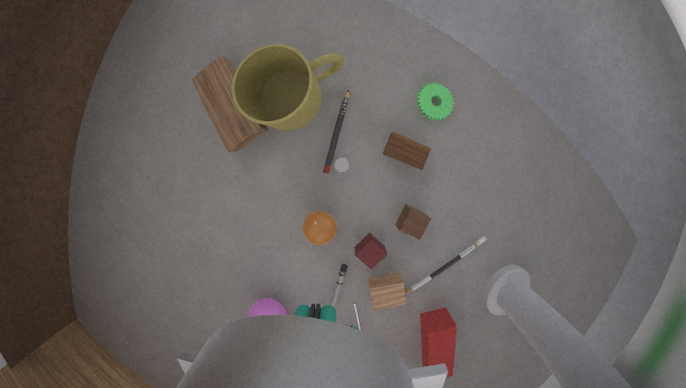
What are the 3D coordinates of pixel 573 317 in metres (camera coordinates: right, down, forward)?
(0.536, 0.291, 0.365)

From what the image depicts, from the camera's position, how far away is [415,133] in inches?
12.18

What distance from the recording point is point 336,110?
0.31 meters

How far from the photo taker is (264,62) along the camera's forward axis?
0.25 meters

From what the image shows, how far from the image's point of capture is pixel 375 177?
320 mm

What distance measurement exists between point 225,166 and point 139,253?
0.853 ft

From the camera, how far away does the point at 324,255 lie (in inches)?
13.38

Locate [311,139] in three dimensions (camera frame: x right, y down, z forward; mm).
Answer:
(-40, -68, 314)

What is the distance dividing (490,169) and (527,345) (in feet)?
1.35

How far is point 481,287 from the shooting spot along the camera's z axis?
34.7cm

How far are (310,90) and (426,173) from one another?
183mm

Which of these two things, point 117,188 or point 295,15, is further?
point 117,188

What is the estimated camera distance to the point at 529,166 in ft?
1.02

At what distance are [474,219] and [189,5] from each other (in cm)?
55.7

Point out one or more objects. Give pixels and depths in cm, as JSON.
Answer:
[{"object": "block", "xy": [370, 250], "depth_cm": 30.7}, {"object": "coin", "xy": [342, 165], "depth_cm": 31.6}, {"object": "cube", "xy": [413, 221], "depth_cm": 29.8}, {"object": "ball", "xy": [319, 228], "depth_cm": 29.0}, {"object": "pencil", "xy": [339, 285], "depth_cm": 33.8}]

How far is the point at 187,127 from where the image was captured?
0.31 m

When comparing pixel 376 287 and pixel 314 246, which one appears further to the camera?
pixel 314 246

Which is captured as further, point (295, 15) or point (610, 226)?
point (610, 226)
